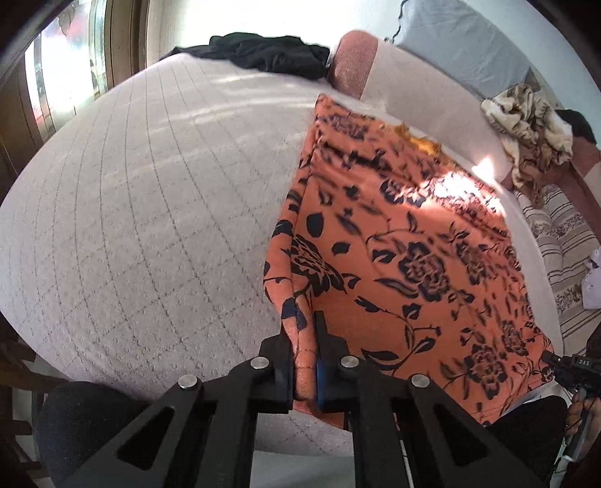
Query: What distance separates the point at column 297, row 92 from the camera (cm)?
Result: It's about 40.1 cm away.
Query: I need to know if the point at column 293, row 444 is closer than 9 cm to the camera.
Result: no
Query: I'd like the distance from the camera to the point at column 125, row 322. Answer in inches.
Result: I'd estimate 5.1 in.
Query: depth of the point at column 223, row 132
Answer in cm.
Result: Around 26.3 cm.
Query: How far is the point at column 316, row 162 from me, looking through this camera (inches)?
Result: About 10.1 in from the camera.
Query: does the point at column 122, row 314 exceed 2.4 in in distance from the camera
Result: yes
